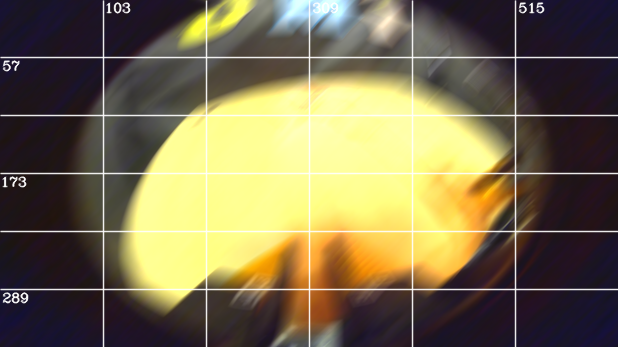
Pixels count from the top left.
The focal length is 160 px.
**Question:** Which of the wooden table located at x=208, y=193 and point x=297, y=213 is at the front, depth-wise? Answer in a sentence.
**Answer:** Between the wooden table located at x=208, y=193 and point x=297, y=213, the lens is nearest to point x=297, y=213.

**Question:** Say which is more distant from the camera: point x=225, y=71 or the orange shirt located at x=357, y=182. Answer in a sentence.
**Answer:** Looking at point x=225, y=71 and the orange shirt located at x=357, y=182, the one further back is point x=225, y=71.

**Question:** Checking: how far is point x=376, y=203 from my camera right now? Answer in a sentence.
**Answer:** From the viewpoint of this photo, point x=376, y=203 is 0.18 m away.

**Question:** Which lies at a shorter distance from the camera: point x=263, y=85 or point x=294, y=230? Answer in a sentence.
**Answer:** Comparing point x=263, y=85 with point x=294, y=230, the nearer to the camera is point x=294, y=230.

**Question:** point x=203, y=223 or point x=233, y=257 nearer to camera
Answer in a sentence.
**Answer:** Comparing how far point x=203, y=223 and point x=233, y=257 are from the camera, the nearer is point x=233, y=257.

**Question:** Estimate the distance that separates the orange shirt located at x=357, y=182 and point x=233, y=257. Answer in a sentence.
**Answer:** The actual distance between the orange shirt located at x=357, y=182 and point x=233, y=257 is close to 0.19 m.

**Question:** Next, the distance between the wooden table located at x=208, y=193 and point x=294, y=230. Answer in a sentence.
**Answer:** Going straight from the wooden table located at x=208, y=193 to point x=294, y=230 covers 0.15 m.

